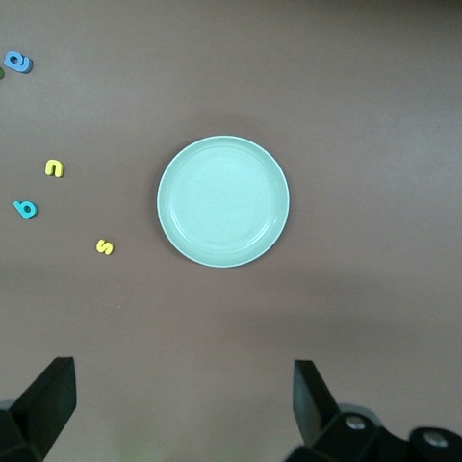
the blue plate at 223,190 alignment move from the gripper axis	right 3.2 centimeters, up 7.7 centimeters
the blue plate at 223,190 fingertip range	43.1 centimeters
